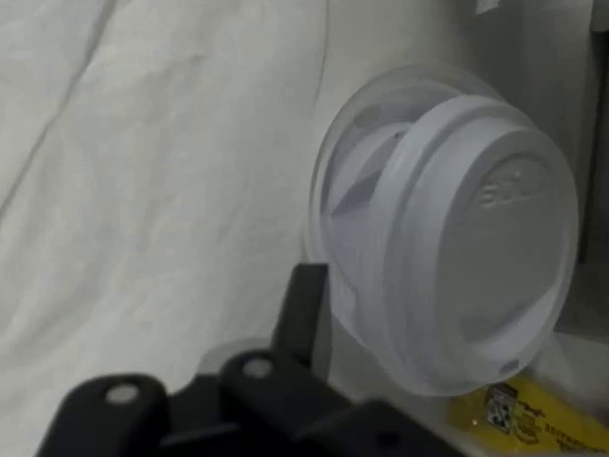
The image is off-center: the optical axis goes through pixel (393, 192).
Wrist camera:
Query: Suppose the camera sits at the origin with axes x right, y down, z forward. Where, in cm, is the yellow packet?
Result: [3.7, 7.2, 24.7]
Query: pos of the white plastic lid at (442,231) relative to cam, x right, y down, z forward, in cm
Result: [1.1, 0.9, 17.8]
